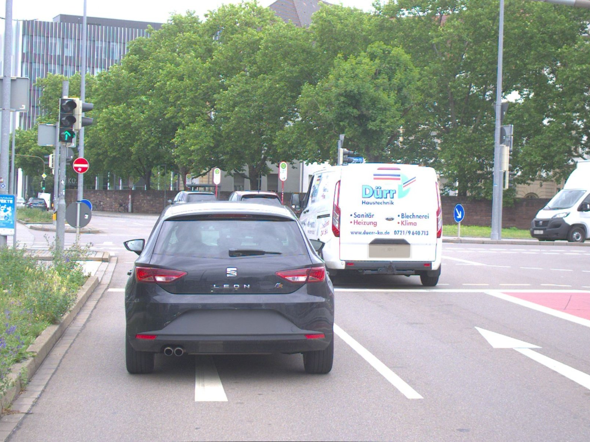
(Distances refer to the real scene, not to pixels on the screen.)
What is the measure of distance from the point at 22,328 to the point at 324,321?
388cm

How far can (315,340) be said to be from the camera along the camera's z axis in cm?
954

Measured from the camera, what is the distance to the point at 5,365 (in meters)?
8.35

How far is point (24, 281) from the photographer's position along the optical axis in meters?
16.0

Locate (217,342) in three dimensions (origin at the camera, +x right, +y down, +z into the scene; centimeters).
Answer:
(-58, 90, 945)

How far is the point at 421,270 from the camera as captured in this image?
63.7 feet

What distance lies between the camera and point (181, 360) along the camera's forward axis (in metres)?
9.43

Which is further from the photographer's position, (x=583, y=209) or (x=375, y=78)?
(x=375, y=78)

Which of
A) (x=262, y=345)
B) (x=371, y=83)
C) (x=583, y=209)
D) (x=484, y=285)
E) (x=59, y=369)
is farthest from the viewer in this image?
(x=371, y=83)

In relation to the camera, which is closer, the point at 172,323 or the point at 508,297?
the point at 172,323

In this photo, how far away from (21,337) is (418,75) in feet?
214

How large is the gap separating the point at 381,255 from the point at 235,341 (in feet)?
33.9

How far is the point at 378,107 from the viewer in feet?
240

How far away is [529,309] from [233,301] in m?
8.87

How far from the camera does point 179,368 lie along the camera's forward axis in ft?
31.2

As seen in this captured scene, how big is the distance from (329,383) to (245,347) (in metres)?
0.92

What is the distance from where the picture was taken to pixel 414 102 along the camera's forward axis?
247 feet

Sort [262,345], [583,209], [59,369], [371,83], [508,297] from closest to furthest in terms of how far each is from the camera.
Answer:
1. [262,345]
2. [59,369]
3. [508,297]
4. [583,209]
5. [371,83]

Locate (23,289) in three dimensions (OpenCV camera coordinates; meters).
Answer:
(-3.43, 0.86, 15.91)

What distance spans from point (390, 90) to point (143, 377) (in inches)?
2496

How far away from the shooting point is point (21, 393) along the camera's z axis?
8.25m

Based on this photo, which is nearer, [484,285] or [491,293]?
[491,293]

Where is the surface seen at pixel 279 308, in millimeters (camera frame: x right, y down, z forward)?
(-114, 649, 9423)
